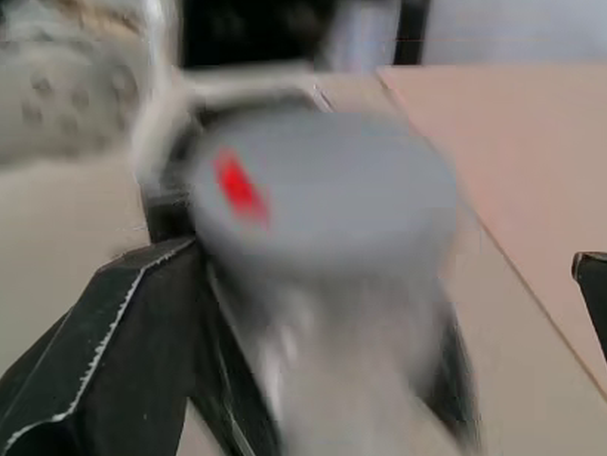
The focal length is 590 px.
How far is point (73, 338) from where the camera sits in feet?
0.22

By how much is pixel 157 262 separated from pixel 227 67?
0.07 m

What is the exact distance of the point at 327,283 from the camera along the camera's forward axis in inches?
3.68

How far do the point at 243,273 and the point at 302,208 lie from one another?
0.049 ft

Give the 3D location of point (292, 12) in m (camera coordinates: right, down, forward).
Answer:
(-0.002, -0.048, 0.129)

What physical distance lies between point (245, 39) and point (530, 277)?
0.34m

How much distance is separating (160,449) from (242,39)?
0.300 feet

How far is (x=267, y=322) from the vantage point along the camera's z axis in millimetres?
101

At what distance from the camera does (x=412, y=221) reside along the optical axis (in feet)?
0.32

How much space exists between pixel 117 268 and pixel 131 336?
0.50 inches

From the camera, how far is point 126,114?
20.8 cm

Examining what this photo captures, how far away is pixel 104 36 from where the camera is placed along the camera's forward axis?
19.4 cm

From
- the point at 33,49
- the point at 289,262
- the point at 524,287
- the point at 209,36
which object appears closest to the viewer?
the point at 289,262

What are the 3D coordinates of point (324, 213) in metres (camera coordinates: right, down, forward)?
(0.004, -0.002, 0.100)

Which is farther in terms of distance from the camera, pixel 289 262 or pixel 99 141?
pixel 99 141

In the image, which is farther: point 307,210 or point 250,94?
point 250,94

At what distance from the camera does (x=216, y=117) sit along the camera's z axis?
15.2 cm

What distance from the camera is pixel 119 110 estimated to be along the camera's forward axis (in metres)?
0.21

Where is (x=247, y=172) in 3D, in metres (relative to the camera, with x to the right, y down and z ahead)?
(-0.010, -0.011, 0.112)

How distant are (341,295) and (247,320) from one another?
0.061 ft

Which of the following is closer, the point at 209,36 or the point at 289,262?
the point at 289,262

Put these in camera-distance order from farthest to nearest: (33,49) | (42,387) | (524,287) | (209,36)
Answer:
(524,287), (33,49), (209,36), (42,387)

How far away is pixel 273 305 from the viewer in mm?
98
